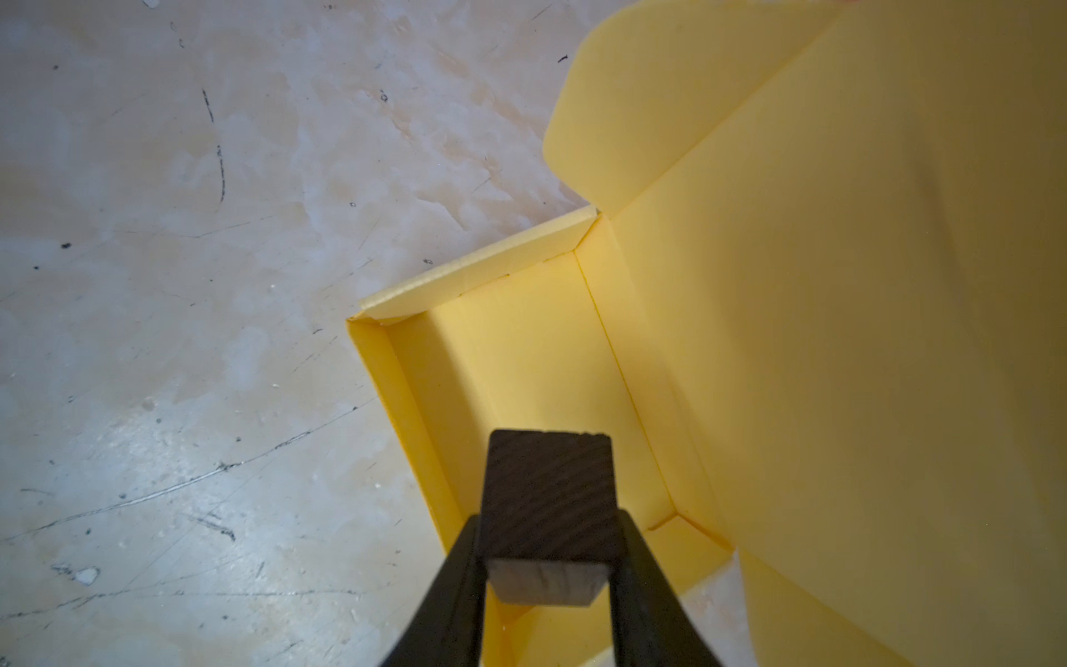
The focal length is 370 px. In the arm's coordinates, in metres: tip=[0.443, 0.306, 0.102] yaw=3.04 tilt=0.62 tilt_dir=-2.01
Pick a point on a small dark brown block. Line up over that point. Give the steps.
Small dark brown block: pixel (550, 540)
Spot straight below the gripper: (536, 538)
Offset right in the picture ~ -0.002 m
Offset up in the picture ~ 0.008 m
Picture right, in the arm's axes = (cos(yaw), sin(yaw)) = (cos(3.04), sin(3.04)) = (-0.995, 0.101)
Picture up, in the arm's axes = (-sin(yaw), cos(yaw)) = (-0.101, -0.995)
Move = offset right * picture right + offset up * picture up = -0.002 * (-0.995, 0.101) + 0.008 * (-0.101, -0.995) = (0.001, -0.008) m
Target = tip + move = (0.443, 0.306) + (0.001, -0.008) = (0.444, 0.298) m
Length of the move = sqrt(0.001**2 + (-0.008)**2) = 0.008 m
Lined up before moving (within 0.02 m)? 0.008 < 0.02, so yes
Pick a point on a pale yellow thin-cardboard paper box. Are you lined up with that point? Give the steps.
Pale yellow thin-cardboard paper box: pixel (731, 260)
Spot straight below the gripper: (536, 538)
Offset right in the picture ~ 0.050 m
Offset up in the picture ~ 0.066 m
Picture right, in the arm's axes = (cos(yaw), sin(yaw)) = (cos(3.04), sin(3.04)) = (-0.995, 0.101)
Picture up, in the arm's axes = (-sin(yaw), cos(yaw)) = (-0.101, -0.995)
Move = offset right * picture right + offset up * picture up = 0.050 * (-0.995, 0.101) + 0.066 * (-0.101, -0.995) = (-0.056, -0.061) m
Target = tip + move = (0.443, 0.306) + (-0.056, -0.061) = (0.387, 0.245) m
Length of the move = sqrt((-0.056)**2 + (-0.061)**2) = 0.083 m
Lined up (within 0.02 m)? 0.083 >= 0.02, so no
